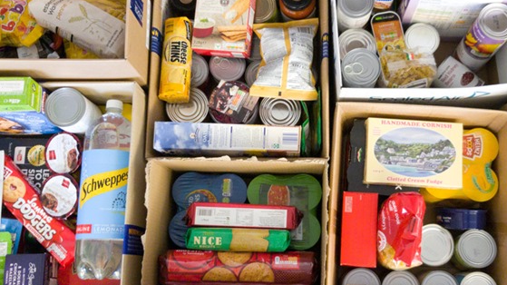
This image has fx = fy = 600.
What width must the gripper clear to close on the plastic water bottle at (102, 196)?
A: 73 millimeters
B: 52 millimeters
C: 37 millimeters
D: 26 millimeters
A
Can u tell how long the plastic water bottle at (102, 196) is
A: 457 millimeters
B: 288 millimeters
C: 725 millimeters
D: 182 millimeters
B
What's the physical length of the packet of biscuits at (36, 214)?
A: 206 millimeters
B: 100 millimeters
A
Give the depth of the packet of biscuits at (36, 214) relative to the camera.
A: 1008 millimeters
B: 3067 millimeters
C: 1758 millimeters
A
